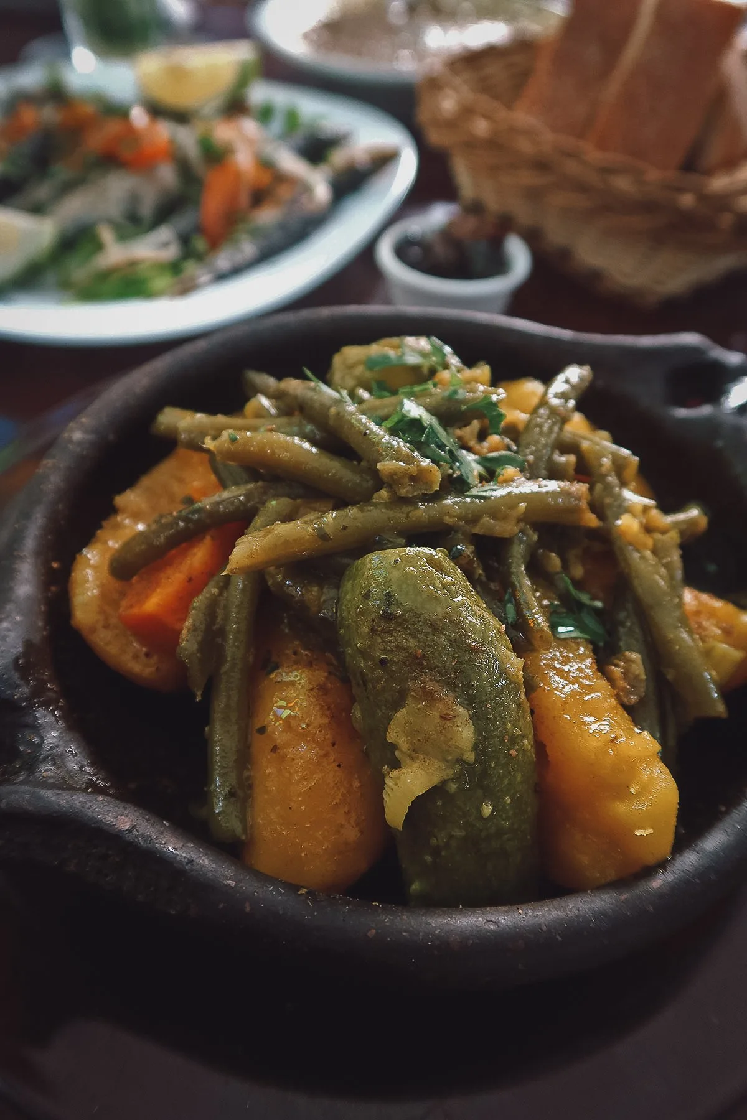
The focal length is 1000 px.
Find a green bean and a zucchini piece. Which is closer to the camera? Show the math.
Green bean: pixel (416, 520), depth ≈ 22.2 cm
Zucchini piece: pixel (441, 726), depth ≈ 19.4 cm
Comparison: 19.4 < 22.2
Closer: zucchini piece
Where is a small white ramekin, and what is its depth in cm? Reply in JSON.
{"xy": [440, 287], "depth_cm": 43.5}
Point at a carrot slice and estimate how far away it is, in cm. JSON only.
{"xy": [175, 587], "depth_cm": 23.8}
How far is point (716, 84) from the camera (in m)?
0.442
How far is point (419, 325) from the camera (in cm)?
30.5
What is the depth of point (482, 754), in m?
0.197
